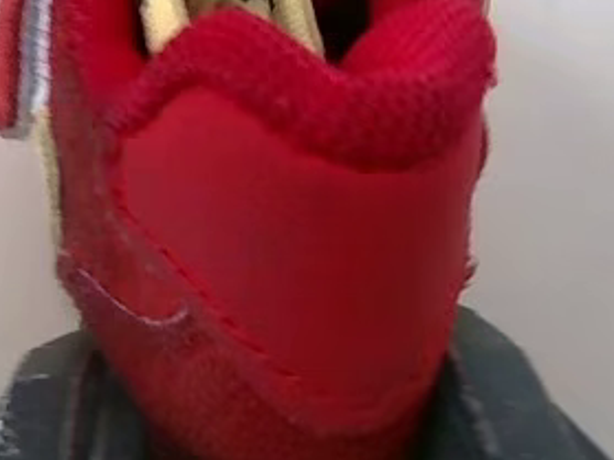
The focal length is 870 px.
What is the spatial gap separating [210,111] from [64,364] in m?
0.03

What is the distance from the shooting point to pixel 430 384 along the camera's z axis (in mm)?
70

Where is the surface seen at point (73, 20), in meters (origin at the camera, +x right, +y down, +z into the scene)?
(-0.019, -0.017, 0.072)

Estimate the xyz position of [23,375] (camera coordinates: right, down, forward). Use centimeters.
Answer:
(-2.3, 1.2, 6.9)

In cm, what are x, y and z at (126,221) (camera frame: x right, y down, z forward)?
(-1.4, -0.1, 6.6)

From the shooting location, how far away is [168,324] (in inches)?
2.59

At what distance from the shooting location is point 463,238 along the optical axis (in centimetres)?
6.6

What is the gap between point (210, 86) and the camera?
5.9 centimetres

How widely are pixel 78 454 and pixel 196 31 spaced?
3.2 centimetres

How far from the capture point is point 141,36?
7.5 centimetres

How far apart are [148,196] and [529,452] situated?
1.31 inches

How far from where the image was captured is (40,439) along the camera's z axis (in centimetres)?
6.3

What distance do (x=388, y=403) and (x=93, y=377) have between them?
24 millimetres

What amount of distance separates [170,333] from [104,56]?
0.077ft

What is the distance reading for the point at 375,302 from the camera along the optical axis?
2.42 inches

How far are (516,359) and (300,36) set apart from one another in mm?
35

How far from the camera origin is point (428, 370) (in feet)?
0.22

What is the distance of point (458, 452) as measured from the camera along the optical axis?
6.7 centimetres
